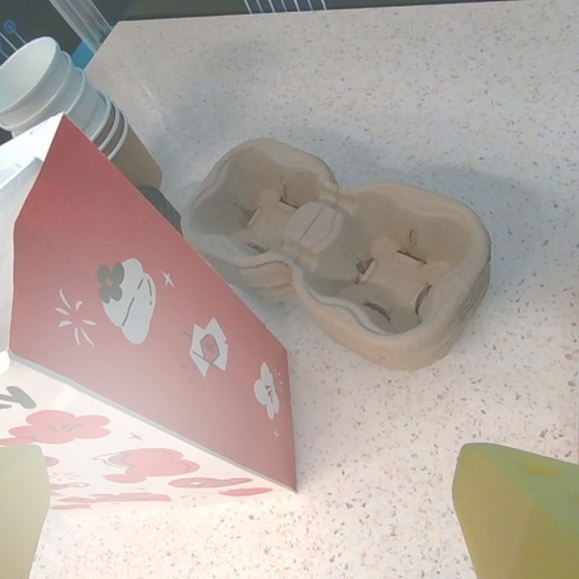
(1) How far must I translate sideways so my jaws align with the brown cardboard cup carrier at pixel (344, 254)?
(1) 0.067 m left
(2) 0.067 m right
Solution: 2
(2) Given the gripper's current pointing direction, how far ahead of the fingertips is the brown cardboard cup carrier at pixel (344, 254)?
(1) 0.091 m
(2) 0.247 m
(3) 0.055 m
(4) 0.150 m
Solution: 2
